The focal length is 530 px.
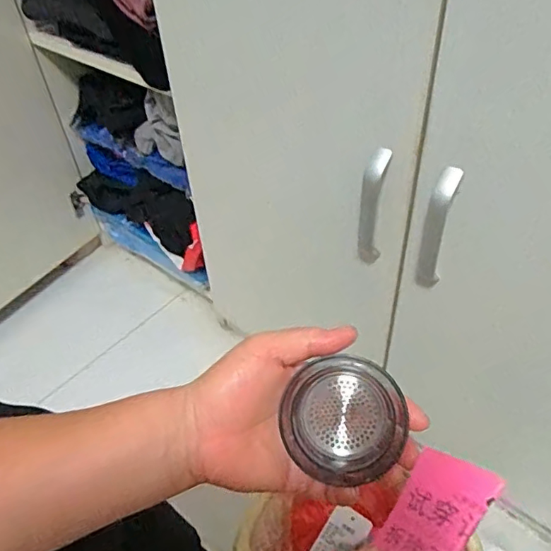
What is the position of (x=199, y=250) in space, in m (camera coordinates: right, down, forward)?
(-0.123, -0.041, 0.859)

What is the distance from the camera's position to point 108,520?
12.06 inches

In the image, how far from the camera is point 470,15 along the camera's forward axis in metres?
0.404

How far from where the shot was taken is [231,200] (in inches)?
33.49

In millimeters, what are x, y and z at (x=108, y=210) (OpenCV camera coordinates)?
(-331, -130, 1052)

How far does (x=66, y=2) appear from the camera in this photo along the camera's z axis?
2.500 ft

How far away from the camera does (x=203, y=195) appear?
83.4 centimetres

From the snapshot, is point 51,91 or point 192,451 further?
point 51,91

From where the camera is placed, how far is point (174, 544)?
2.033 ft

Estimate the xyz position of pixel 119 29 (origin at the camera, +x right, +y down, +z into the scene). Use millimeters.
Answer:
(-229, -360, 776)

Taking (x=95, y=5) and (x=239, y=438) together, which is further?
(x=95, y=5)

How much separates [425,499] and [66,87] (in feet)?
2.937

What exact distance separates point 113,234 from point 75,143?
187 mm

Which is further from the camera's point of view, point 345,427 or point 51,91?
point 51,91

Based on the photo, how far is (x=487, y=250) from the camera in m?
0.515

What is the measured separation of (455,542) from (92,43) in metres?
0.823

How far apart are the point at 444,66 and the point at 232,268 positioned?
1.853 ft

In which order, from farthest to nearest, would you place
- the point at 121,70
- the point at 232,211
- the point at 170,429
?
1. the point at 232,211
2. the point at 121,70
3. the point at 170,429

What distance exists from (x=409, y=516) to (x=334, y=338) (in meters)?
0.104

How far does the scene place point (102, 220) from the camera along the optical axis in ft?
3.521

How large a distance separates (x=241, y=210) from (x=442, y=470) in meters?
0.650

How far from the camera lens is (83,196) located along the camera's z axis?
1034 mm

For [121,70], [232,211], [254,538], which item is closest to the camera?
[254,538]
